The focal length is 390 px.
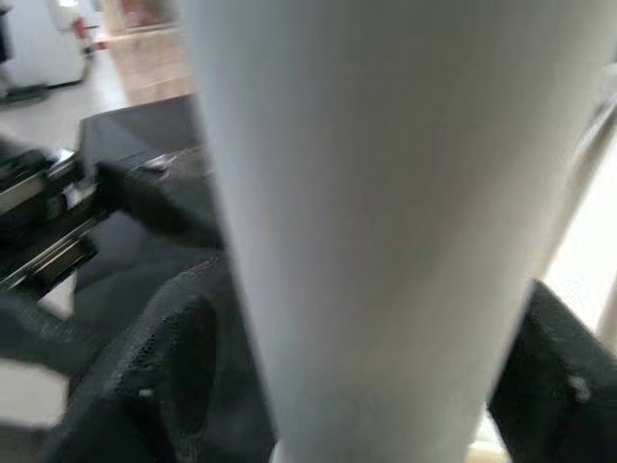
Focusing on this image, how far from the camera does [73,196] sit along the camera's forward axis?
15.0 centimetres

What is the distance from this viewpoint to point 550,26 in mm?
39

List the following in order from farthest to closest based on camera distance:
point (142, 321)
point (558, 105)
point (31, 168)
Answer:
point (31, 168) → point (142, 321) → point (558, 105)

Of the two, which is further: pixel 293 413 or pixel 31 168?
pixel 31 168

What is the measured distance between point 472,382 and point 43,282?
13.8cm

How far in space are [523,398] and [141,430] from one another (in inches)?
2.42

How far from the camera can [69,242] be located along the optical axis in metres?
0.144

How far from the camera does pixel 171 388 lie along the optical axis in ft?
0.202

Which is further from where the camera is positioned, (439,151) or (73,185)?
(73,185)

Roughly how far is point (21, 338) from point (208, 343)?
0.262 ft

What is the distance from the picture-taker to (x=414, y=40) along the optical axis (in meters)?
0.039

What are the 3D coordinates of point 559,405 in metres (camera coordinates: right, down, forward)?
(0.038, 0.027, 0.058)

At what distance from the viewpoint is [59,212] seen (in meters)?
0.145

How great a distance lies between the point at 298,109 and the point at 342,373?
3.8cm

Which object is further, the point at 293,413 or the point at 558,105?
the point at 293,413

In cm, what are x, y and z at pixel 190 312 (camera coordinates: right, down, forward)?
(-2.1, 1.5, 6.8)

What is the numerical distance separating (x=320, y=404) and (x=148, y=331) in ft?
0.100

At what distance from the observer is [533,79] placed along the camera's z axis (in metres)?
0.042

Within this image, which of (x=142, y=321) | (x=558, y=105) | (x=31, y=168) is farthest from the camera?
(x=31, y=168)

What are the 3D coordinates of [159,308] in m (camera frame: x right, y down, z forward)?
(-0.026, 0.014, 0.069)

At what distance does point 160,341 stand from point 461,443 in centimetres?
5.6

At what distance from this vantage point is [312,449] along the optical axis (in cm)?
6.9

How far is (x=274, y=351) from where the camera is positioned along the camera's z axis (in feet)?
0.209
